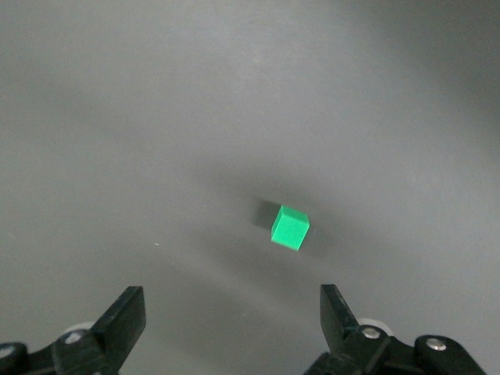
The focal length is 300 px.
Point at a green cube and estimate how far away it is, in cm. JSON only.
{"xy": [291, 226], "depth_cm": 35.9}
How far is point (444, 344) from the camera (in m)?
0.095
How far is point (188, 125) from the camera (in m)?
0.360
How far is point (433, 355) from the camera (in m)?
0.091
